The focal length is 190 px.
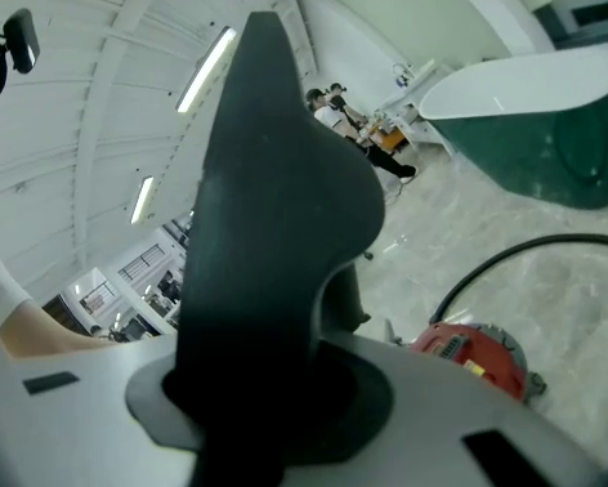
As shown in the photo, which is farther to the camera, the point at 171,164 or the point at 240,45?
the point at 171,164

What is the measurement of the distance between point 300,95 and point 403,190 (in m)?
2.27

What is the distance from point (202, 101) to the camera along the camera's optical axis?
2.36 meters

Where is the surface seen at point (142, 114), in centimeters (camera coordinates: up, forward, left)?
(161.3, 157.3, 195.9)

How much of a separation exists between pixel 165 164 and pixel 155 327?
3.32 m

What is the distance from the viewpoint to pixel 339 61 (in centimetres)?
284.4

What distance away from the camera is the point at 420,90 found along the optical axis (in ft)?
4.63

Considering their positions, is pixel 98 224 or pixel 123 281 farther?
pixel 123 281

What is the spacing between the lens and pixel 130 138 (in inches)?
67.25

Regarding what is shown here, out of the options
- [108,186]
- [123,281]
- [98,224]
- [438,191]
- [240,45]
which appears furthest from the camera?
[123,281]

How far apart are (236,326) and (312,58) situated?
19.610ft

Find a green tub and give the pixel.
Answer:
(551, 134)

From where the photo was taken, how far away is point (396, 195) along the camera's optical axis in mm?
2073

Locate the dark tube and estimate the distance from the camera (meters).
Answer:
[277, 213], 0.077 meters

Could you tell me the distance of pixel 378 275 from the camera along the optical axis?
4.693 feet

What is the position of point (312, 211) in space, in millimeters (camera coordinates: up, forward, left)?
(13, 80, -4)

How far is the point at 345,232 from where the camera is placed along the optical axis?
8.4 cm

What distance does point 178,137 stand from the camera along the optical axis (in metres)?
2.59

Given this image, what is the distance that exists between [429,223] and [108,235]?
4978mm
